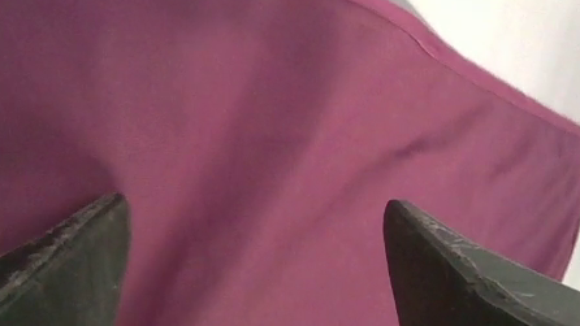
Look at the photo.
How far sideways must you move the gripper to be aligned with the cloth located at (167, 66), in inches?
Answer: left: 0.9 inches
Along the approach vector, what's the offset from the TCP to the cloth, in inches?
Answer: 1.2 inches
